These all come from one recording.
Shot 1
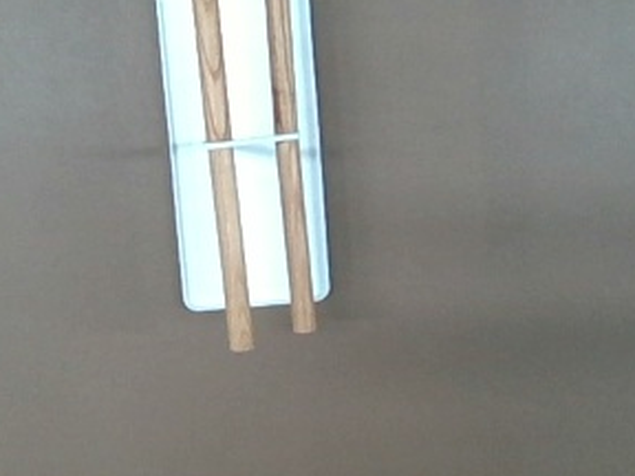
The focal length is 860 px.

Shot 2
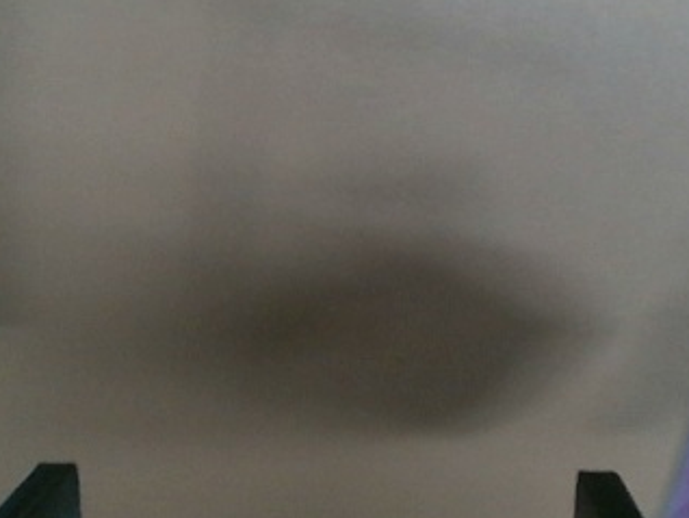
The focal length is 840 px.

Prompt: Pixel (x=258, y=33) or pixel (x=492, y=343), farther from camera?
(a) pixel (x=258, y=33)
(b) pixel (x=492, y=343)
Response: (b) pixel (x=492, y=343)

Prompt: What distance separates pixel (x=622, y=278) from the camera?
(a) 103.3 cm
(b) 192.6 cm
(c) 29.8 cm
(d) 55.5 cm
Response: (d) 55.5 cm

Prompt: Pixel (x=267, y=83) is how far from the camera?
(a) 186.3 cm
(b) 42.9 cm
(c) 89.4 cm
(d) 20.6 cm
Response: (b) 42.9 cm

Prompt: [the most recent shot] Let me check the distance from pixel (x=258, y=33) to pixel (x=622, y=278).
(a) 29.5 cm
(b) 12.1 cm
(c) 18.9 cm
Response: (a) 29.5 cm

